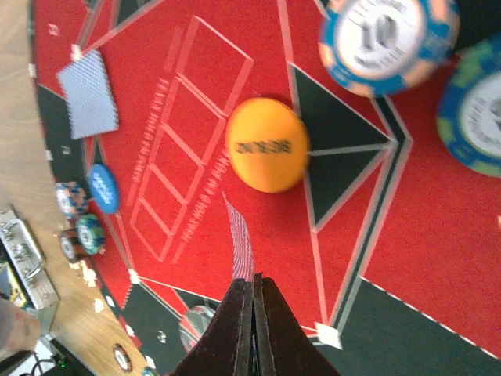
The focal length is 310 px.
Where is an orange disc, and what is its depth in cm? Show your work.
Location: (267, 137)
Edges: (267, 98), (267, 192)
Span in pixels = 192 - 98 = 94 px
Physical span ≈ 4.8 cm
Distance from the camera = focal length × physical span / span in pixels = 310 × 4.8 / 94 = 15.8 cm
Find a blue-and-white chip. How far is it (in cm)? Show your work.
Location: (381, 46)
Edges: (319, 48), (449, 48)
Span in pixels = 449 - 319 = 130 px
Physical span ≈ 4.2 cm
Distance from the camera = focal length × physical span / span in pixels = 310 × 4.2 / 130 = 10.0 cm
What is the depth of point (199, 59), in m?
0.176
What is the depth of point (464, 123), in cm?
10.2
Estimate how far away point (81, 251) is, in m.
0.338
